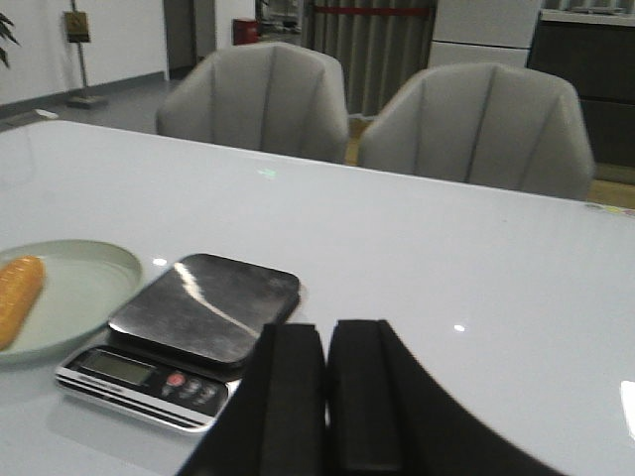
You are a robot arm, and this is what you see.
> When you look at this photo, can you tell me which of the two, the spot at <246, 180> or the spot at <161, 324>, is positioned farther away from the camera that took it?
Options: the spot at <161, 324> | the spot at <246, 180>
the spot at <246, 180>
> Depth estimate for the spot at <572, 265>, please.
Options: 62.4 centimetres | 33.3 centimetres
62.4 centimetres
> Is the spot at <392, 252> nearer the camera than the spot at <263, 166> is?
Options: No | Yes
Yes
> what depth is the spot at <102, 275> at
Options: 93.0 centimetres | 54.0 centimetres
54.0 centimetres
